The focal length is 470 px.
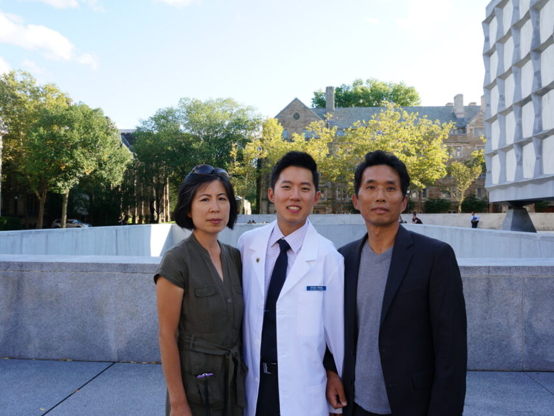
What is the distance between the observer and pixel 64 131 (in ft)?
131

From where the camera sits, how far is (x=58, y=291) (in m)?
5.21

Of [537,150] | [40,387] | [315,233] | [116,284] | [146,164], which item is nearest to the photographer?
[315,233]

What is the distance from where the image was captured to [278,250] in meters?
2.55

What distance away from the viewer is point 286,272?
8.11 ft

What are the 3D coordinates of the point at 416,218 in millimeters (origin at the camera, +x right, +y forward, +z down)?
(11260, 37834, 833)

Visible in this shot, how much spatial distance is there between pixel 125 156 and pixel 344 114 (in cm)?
3354

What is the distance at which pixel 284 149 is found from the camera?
4594 cm

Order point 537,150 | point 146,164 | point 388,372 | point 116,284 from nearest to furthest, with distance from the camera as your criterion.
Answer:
point 388,372
point 116,284
point 537,150
point 146,164

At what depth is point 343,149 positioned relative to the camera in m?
46.7

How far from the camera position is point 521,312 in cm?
486

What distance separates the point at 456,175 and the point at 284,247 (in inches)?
2152

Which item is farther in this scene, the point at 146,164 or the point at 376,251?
the point at 146,164

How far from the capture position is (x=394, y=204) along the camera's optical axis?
235 cm

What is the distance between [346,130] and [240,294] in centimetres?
4757

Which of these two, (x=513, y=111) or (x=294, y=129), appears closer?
(x=513, y=111)

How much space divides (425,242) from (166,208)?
6844 cm

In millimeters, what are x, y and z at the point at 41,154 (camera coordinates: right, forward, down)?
(-19652, 39238, -4483)

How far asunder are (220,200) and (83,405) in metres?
2.55

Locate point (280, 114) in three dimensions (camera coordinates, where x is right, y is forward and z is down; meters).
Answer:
(0.44, 62.20, -12.42)

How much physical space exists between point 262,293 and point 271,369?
1.27 feet

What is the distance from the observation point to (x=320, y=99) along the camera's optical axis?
76.7 meters

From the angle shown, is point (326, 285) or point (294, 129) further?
point (294, 129)
